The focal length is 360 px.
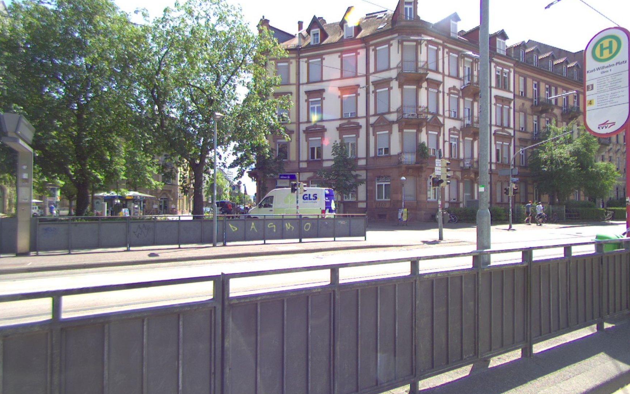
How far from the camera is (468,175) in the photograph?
34107 millimetres

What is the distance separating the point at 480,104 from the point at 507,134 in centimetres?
3876

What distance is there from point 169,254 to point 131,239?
2036 millimetres

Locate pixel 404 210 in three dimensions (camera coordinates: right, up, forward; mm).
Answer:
(6789, -963, 27189)

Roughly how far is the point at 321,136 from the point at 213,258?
25.5 m

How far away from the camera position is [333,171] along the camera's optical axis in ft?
93.4

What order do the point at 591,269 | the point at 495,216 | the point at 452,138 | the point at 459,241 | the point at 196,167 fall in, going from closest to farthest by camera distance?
the point at 591,269 → the point at 459,241 → the point at 196,167 → the point at 495,216 → the point at 452,138

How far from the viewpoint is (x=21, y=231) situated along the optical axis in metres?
8.97

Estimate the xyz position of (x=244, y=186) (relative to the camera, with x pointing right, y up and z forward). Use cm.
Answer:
(-594, 86, 2994)

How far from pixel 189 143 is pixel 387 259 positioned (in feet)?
51.2

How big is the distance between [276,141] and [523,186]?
87.8ft

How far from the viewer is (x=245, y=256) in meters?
9.68

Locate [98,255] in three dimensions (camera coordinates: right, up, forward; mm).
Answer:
(-5251, -1362, 8474)

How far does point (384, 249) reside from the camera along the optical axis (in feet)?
38.1

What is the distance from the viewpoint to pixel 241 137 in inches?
770

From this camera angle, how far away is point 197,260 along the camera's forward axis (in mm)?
8981

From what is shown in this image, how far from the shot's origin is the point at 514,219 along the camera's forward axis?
30.7m

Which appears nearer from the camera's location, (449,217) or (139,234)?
(139,234)

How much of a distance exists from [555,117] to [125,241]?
47.6m

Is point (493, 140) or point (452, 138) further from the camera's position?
point (493, 140)

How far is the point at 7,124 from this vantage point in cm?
764

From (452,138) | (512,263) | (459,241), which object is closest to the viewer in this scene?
(512,263)

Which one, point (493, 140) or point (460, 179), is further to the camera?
point (493, 140)
